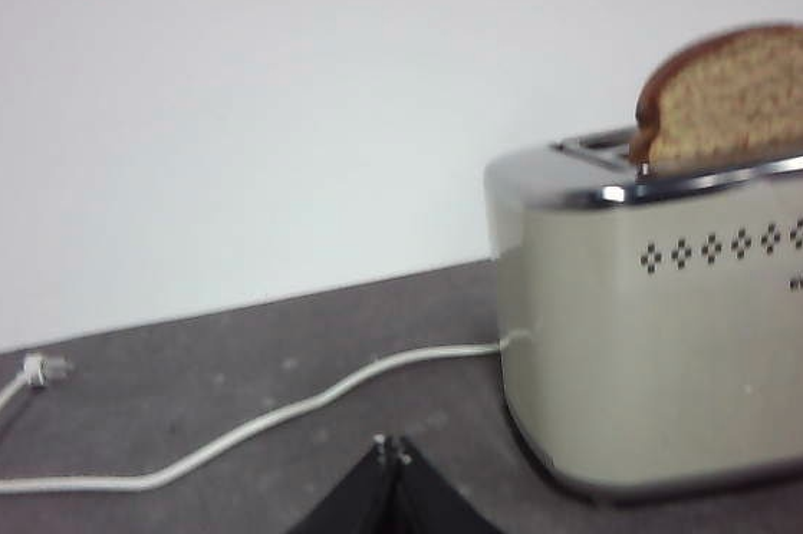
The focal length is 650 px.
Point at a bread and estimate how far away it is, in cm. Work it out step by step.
Position in the image: (747, 94)
Endpoints: (729, 33), (741, 159)
Apparent span = √((741 − 729)² + (159 − 33)²) = 127 px
Physical span ≈ 5.5 cm
Distance from the camera = focal length × physical span / apparent span = 650 × 5.5 / 127 = 28.1 cm
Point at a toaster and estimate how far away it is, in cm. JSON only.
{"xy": [671, 302], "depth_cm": 29.6}
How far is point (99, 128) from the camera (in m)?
0.69
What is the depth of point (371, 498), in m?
0.10
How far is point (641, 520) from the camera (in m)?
0.35
